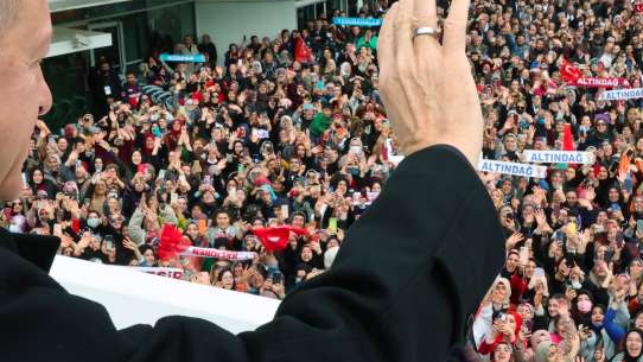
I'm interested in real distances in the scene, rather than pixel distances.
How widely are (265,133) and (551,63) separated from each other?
659cm

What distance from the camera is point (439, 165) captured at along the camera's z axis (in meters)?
0.92

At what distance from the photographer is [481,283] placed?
34.6 inches

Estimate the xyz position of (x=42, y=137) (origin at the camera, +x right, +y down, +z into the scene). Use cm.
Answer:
(-363, -56, 1394)

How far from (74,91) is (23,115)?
2066 centimetres

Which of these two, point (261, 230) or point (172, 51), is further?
point (172, 51)

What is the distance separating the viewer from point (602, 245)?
9922 millimetres

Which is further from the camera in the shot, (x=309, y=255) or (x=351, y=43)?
(x=351, y=43)

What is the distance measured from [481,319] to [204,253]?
8.68 ft

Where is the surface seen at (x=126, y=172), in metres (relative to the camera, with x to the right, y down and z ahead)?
(-2.64, -0.10, 14.41)

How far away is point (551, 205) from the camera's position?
37.4 feet

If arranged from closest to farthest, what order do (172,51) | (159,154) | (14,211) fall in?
(14,211) < (159,154) < (172,51)

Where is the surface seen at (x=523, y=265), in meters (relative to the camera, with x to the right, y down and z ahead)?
(1.86, 0.77, 9.40)

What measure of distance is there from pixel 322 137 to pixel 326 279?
1427cm

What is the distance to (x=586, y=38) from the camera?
2214 cm

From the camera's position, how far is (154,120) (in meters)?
15.5

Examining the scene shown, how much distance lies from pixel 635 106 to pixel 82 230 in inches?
343

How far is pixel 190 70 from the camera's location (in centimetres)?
2168

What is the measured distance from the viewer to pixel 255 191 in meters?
12.2

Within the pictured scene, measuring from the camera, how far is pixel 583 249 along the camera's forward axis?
403 inches

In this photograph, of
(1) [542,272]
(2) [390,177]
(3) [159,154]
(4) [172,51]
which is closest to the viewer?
(2) [390,177]

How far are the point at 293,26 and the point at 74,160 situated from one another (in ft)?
37.8
